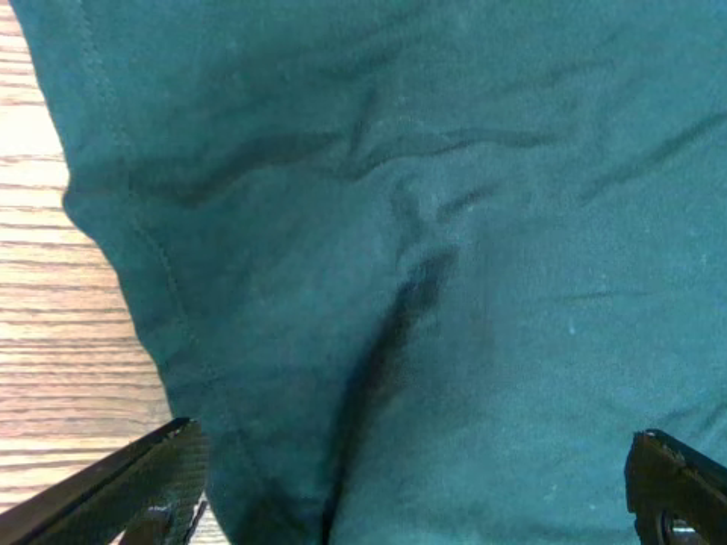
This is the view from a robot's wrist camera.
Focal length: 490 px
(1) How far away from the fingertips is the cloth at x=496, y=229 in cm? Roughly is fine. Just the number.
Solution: 12
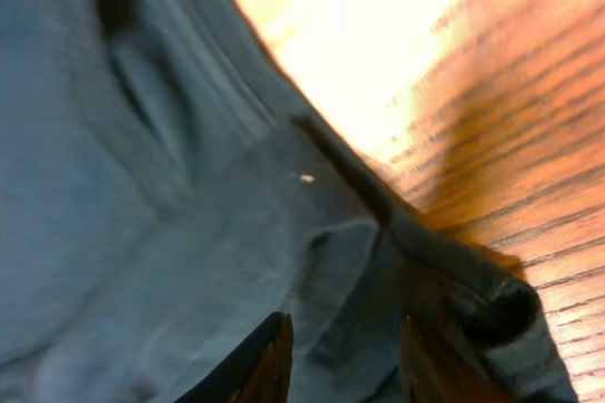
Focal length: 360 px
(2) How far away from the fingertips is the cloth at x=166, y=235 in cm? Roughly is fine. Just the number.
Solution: 7
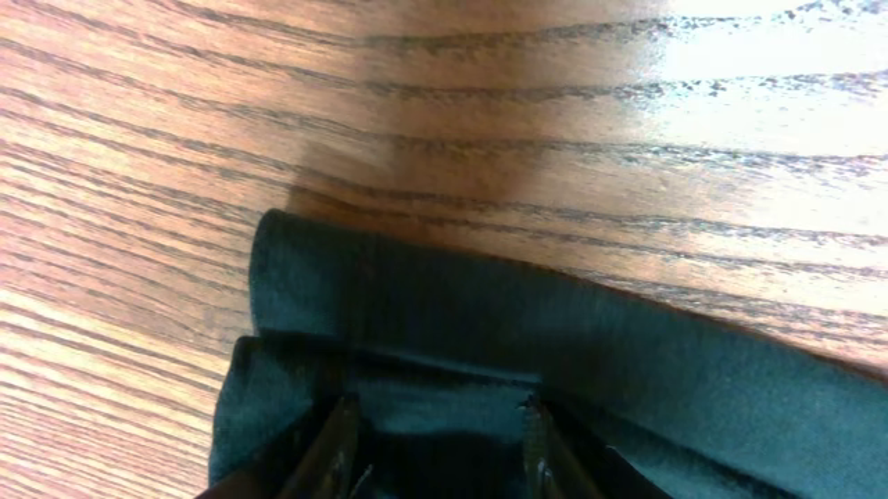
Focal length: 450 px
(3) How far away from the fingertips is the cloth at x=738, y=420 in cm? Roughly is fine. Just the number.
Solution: 6
